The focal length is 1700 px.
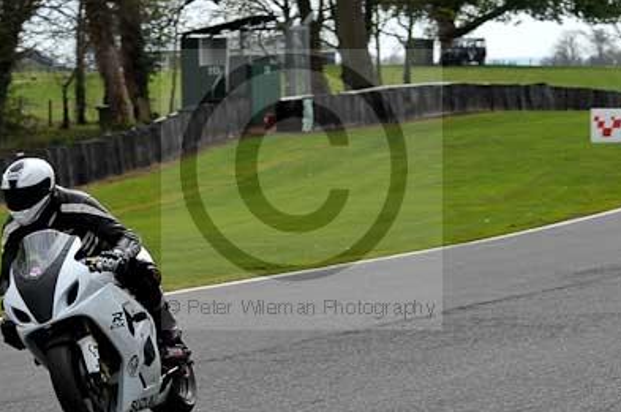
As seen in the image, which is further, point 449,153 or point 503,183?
point 449,153

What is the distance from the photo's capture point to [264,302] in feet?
54.8

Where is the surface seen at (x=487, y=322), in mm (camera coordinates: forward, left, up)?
(14088, -1468, -969)

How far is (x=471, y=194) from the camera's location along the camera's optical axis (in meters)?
31.0

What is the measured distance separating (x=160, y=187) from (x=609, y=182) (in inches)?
424

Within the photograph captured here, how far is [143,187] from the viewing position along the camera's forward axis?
3798 centimetres

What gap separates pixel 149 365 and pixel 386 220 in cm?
1732

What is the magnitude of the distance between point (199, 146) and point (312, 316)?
96.6ft

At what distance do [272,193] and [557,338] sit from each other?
21.6m

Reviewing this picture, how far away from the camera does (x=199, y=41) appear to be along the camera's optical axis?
49627mm

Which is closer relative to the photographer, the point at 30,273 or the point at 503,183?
the point at 30,273

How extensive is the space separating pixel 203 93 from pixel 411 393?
3958 cm

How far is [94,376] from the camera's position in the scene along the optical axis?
9.35 m

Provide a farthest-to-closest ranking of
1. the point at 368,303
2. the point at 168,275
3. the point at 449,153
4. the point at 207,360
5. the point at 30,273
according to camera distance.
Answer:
the point at 449,153 > the point at 168,275 > the point at 368,303 > the point at 207,360 > the point at 30,273

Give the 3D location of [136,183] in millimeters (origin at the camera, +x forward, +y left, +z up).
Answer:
(38665, 3963, 505)

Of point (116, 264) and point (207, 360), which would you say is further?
point (207, 360)

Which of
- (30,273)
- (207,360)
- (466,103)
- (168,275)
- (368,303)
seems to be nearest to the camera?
(30,273)

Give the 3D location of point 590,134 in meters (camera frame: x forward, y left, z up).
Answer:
(41.74, -6.88, 1.75)

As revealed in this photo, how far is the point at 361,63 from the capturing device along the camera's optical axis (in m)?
50.9

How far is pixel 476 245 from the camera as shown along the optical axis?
21.9 m

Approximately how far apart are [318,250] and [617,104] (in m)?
40.0

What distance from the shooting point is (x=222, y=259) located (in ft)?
73.4

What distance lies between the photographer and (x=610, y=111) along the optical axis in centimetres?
3858
